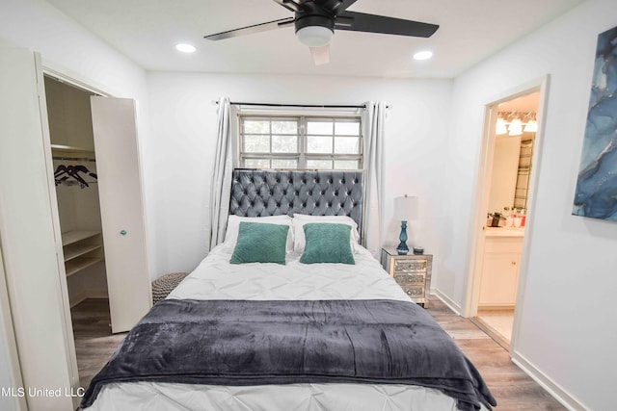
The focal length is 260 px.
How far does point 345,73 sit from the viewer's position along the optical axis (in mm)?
3021

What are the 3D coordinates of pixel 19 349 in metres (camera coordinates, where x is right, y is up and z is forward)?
(-1.68, -0.84, 1.54)

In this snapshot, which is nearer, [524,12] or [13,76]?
[13,76]

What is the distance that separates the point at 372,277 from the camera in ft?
6.92

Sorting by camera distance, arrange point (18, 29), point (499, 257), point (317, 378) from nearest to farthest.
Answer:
point (317, 378) < point (18, 29) < point (499, 257)

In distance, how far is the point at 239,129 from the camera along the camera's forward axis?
10.3 feet

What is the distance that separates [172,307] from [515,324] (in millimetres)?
2639

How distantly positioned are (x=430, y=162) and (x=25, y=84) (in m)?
3.60

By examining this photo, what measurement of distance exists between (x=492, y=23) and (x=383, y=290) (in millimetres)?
2136

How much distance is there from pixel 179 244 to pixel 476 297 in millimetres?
3450

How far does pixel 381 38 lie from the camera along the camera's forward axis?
2203 mm

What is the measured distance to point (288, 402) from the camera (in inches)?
46.7

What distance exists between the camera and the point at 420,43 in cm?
229

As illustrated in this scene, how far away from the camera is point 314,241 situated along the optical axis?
2.52 metres

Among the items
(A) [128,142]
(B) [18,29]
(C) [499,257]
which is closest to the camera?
(B) [18,29]

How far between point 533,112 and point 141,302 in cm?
484

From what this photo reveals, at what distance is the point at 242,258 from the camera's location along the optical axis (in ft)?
7.78

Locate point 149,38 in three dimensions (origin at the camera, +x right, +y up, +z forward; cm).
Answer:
(-136, 143, 226)

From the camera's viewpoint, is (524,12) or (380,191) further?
(380,191)

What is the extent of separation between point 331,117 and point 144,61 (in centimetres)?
208

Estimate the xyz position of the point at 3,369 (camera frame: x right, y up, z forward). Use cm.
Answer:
(-166, -89, 143)

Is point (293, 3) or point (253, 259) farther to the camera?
point (253, 259)

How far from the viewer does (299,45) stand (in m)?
2.34
